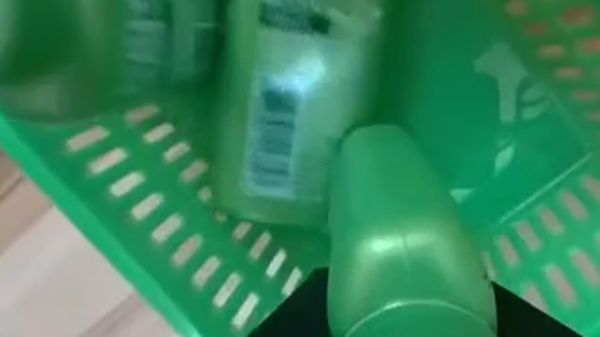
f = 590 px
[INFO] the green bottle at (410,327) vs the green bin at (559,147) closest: the green bottle
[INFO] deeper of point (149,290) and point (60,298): point (60,298)
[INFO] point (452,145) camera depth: 0.166 m
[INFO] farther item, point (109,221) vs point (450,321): point (109,221)
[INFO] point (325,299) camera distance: 0.090 m
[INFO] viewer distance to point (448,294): 0.074 m
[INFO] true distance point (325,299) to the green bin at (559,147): 0.102 m
